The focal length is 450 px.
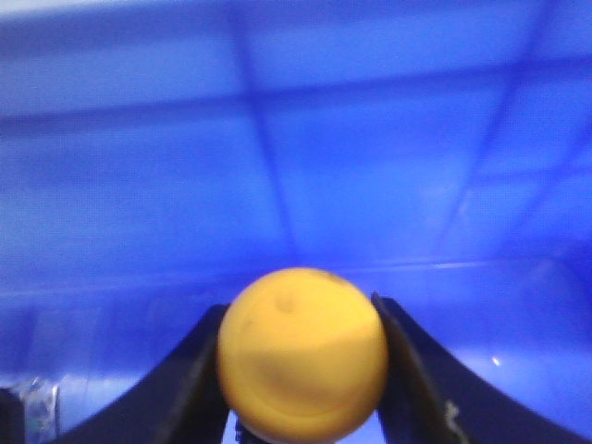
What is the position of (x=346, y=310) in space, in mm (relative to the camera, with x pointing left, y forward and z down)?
(-12, 101, 22)

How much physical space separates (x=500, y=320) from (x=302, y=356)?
0.478 feet

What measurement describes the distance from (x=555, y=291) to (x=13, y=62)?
0.224m

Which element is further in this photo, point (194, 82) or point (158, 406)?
point (194, 82)

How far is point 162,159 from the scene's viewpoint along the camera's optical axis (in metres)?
0.138

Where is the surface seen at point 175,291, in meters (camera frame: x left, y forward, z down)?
(0.058, 0.226, 0.040)

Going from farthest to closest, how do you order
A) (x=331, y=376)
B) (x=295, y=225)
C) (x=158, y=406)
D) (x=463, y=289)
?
(x=463, y=289)
(x=295, y=225)
(x=331, y=376)
(x=158, y=406)

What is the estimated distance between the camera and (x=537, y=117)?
0.130 metres

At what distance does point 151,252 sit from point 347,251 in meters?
0.085

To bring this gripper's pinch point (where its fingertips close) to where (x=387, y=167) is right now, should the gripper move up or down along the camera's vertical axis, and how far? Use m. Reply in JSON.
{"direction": "up", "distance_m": 0.046}

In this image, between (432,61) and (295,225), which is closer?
(432,61)

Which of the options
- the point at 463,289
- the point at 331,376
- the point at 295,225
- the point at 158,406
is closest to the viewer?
the point at 158,406

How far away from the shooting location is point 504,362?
0.200 meters

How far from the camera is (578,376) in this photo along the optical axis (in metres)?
0.194

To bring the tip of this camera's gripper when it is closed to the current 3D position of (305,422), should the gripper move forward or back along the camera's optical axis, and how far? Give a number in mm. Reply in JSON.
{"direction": "back", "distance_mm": 25}

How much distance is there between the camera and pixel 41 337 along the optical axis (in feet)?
0.729

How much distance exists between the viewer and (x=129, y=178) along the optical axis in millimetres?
145

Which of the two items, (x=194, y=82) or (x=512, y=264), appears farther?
(x=512, y=264)

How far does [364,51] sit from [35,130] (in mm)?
89

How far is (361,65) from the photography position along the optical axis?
11.0 cm

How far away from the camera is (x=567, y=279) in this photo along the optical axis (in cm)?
20.8

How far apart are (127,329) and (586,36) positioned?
0.692 ft

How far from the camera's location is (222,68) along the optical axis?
10.9 centimetres

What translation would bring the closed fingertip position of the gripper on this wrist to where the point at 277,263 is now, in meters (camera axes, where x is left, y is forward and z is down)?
(0.010, 0.094, -0.008)

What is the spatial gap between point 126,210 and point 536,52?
0.440 ft

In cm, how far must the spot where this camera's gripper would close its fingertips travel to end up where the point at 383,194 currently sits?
6.5

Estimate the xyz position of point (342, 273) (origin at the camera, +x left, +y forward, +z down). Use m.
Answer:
(-0.024, 0.222, 0.030)
